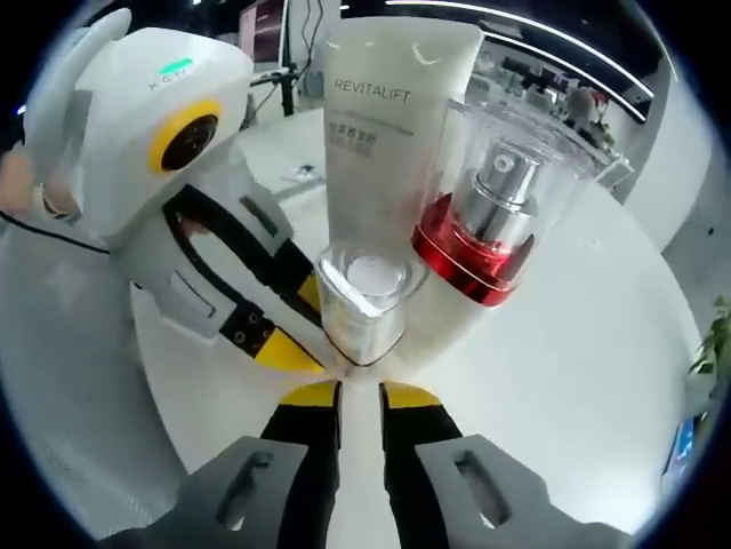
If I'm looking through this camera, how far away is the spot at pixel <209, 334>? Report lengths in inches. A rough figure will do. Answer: 4
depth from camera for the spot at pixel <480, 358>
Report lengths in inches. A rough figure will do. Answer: 7
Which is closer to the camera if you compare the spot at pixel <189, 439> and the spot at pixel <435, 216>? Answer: spot at pixel <435, 216>
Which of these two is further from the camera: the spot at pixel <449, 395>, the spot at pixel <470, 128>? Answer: spot at pixel <449, 395>
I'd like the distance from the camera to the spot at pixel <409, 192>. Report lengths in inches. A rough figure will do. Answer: 3
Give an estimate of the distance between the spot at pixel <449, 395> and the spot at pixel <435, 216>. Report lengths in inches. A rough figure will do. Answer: 6
